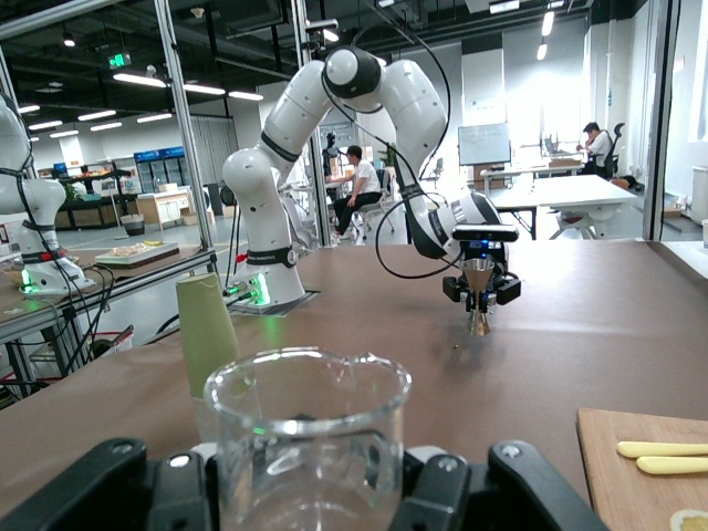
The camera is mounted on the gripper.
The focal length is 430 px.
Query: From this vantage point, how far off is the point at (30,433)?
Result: It's about 63.9 cm away.
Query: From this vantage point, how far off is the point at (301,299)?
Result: It's about 115.2 cm away.
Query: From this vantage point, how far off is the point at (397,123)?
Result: It's about 93.5 cm away.
